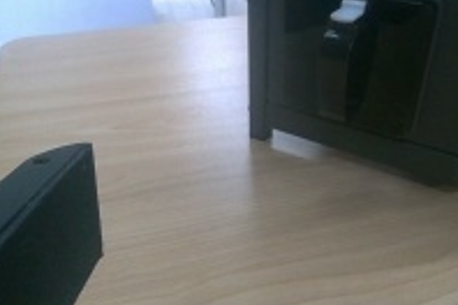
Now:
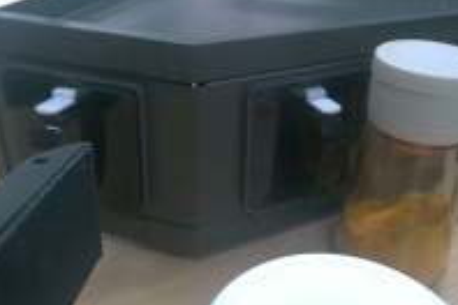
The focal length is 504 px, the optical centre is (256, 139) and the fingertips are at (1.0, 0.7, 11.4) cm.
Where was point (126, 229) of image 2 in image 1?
[379, 153]
